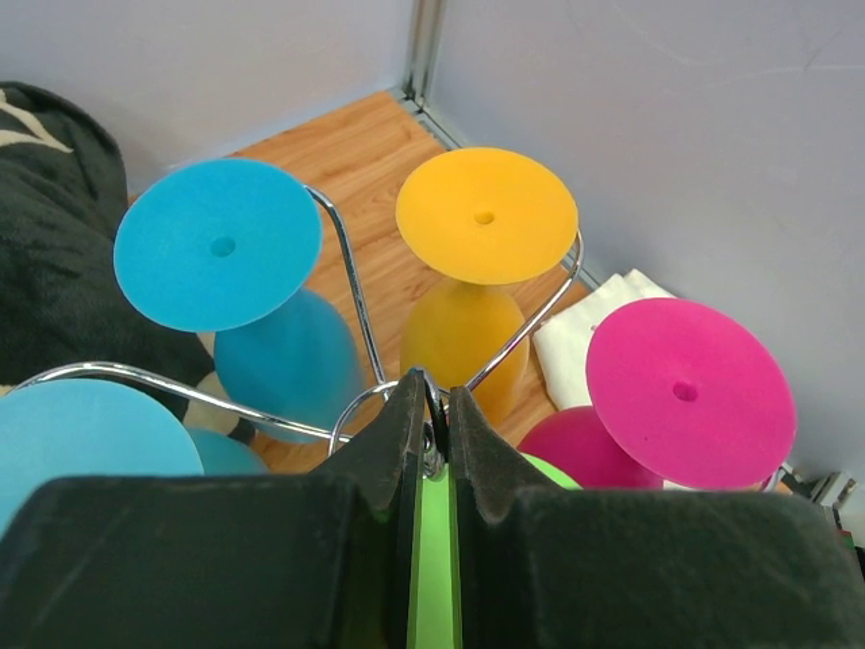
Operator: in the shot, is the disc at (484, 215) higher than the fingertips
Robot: yes
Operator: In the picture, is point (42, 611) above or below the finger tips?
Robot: below
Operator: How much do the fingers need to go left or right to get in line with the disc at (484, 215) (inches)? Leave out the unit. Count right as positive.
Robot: 0.7
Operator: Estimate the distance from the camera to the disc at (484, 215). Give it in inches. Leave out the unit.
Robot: 8.8
